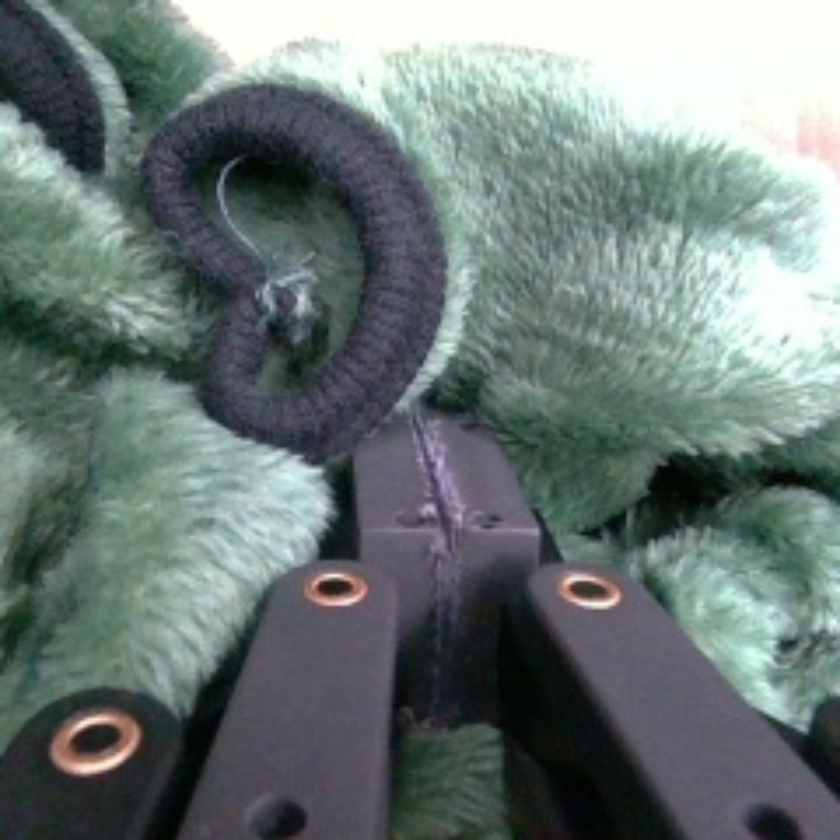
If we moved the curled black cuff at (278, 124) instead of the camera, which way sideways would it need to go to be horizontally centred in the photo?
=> right
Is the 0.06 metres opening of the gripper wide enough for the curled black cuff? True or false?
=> true
